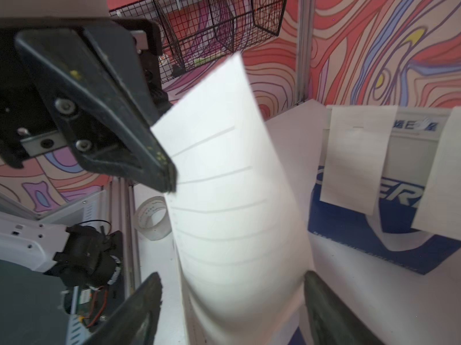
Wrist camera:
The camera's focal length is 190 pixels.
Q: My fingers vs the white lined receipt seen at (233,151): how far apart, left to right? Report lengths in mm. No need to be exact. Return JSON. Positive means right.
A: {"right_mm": -1}
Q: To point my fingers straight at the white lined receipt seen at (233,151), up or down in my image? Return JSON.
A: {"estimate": "up"}
